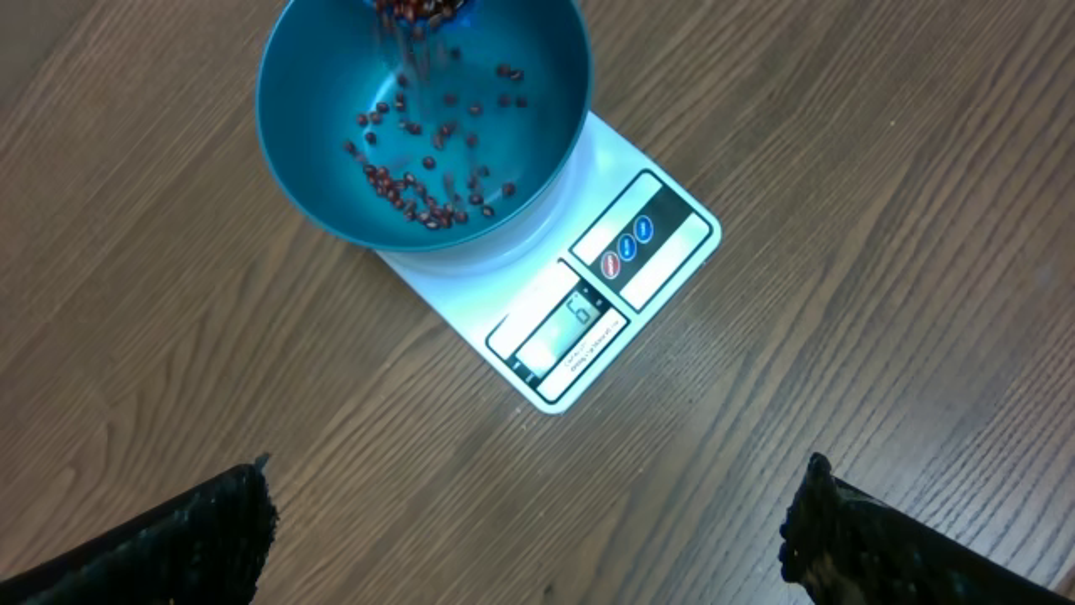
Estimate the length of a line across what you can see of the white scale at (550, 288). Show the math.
True span ≈ 15.2 cm
Opposite edges: (466, 338), (643, 154)
Span in pixels = √((643 − 466)² + (338 − 154)²) = 255 px
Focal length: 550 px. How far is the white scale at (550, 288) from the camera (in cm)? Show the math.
Distance from the camera = focal length × true span ÷ span in pixels = 550 × 15.2 ÷ 255 = 32.8 cm
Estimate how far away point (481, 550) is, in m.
0.324
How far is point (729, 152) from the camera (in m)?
0.341
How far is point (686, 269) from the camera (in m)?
0.320
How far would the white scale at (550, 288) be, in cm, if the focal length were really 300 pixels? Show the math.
Distance from the camera = focal length × true span ÷ span in pixels = 300 × 15.2 ÷ 255 = 17.9 cm
